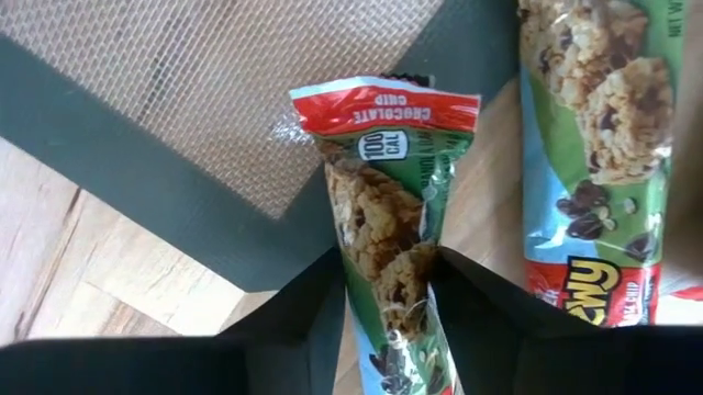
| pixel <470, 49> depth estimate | 8.5 cm. |
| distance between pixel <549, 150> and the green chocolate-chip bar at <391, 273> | 4.6 cm. |
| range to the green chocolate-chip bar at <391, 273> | 8.2 cm. |
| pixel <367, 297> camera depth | 8.5 cm. |
